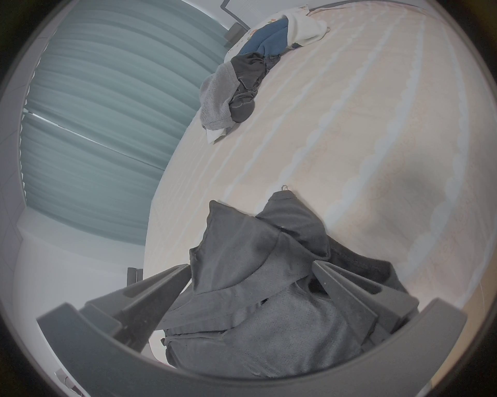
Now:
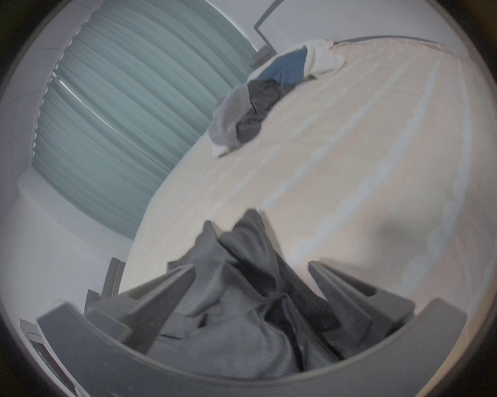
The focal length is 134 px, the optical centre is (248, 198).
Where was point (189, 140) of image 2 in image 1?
[177, 134]
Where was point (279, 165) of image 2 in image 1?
[287, 136]
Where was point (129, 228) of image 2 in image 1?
[137, 235]
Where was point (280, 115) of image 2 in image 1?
[273, 87]
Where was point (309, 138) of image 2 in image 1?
[312, 105]
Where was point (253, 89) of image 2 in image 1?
[238, 66]
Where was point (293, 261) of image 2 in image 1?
[327, 227]
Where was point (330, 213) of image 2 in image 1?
[353, 174]
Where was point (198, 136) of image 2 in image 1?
[185, 128]
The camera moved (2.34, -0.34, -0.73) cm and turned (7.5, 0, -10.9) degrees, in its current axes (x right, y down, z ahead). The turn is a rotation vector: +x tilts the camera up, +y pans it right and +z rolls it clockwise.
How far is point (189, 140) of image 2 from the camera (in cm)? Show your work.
Match in image 1: (177, 134)
Lens distortion: too large to triangulate
Estimated depth ≈ 136.2 cm
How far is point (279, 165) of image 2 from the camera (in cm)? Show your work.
Match in image 1: (287, 136)
Lens distortion: too large to triangulate
Estimated depth ≈ 19.8 cm
